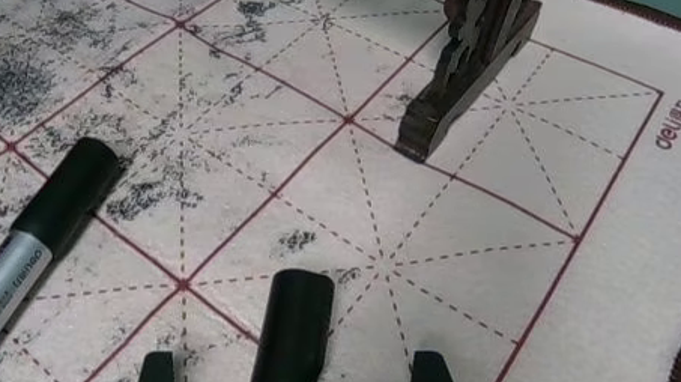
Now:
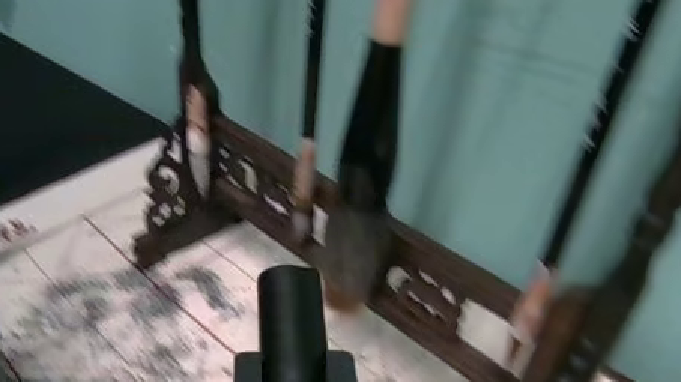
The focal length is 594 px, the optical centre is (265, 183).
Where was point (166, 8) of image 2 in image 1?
out of view
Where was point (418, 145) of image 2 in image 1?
out of view
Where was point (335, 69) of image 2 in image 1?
out of view
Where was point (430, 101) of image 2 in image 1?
out of view
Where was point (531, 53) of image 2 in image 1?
out of view
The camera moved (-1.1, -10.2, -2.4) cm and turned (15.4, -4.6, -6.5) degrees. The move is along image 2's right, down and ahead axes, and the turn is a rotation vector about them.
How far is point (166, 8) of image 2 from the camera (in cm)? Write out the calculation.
Same point in image 1: out of view, so can't triangulate
Estimated depth ≈ 49.3 cm
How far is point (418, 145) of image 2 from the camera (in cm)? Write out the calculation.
Same point in image 1: out of view, so can't triangulate
Estimated depth ≈ 38.2 cm
